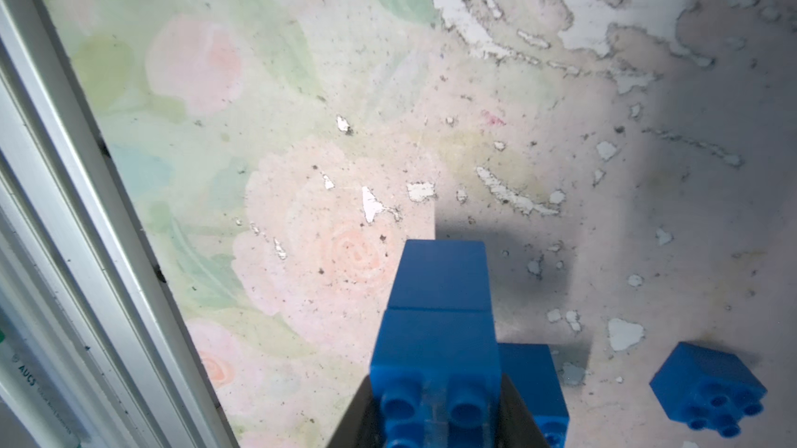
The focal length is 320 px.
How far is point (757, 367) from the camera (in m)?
0.161
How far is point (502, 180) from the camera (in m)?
0.134
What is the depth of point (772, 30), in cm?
10.6
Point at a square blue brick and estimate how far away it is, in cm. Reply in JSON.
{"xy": [421, 277], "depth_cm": 11.0}
